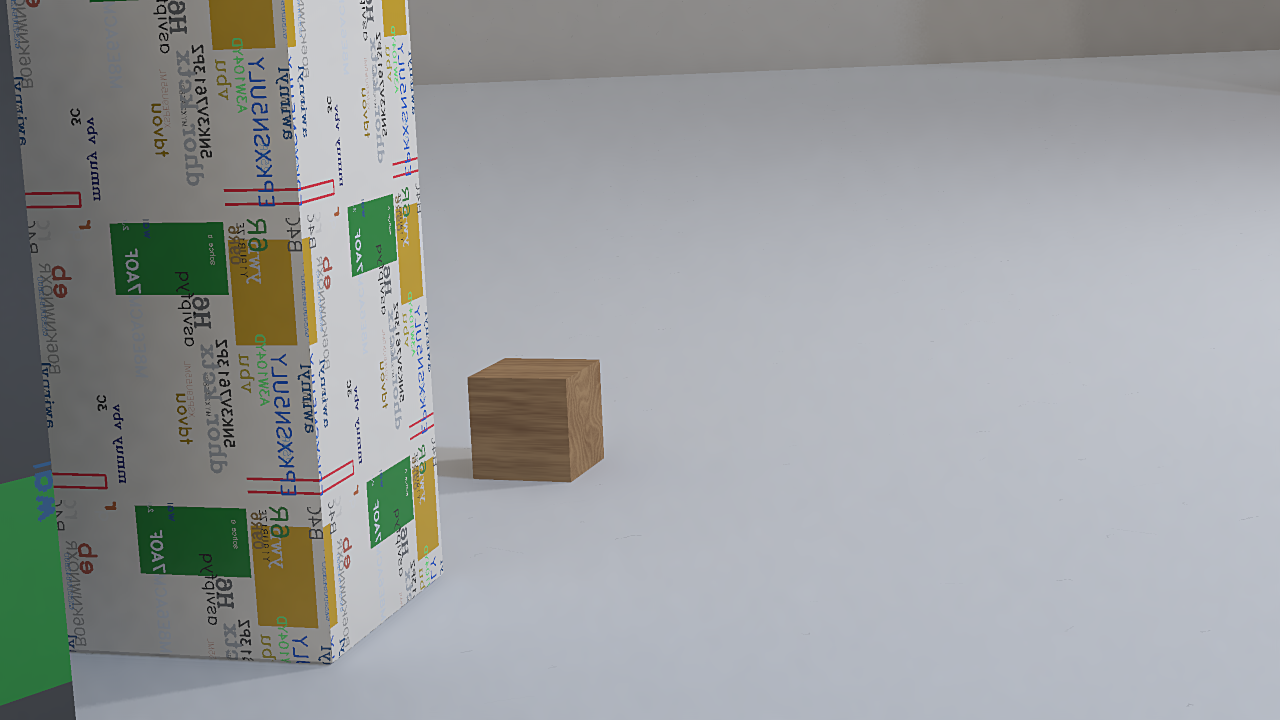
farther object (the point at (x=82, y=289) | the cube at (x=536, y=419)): the cube at (x=536, y=419)
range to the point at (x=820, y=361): 76.5 centimetres
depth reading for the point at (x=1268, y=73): 236.4 centimetres
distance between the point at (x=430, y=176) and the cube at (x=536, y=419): 98.0 centimetres
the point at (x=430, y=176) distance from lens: 155.8 centimetres
